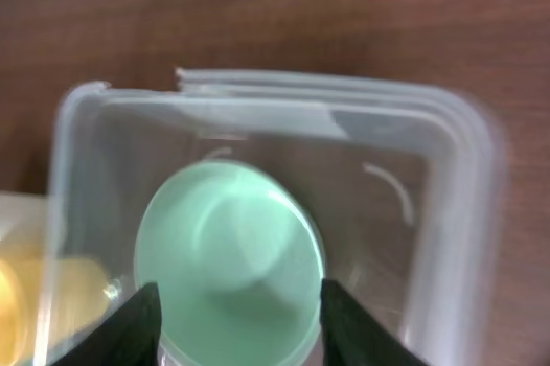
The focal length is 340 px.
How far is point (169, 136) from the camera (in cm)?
26.9
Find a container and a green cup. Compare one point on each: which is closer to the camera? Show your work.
Container: at (380, 150), depth ≈ 19.2 cm
Green cup: at (229, 255), depth ≈ 22.4 cm
Compare the depths: 19.2 < 22.4
Closer: container
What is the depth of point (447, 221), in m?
0.176
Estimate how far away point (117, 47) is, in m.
0.305
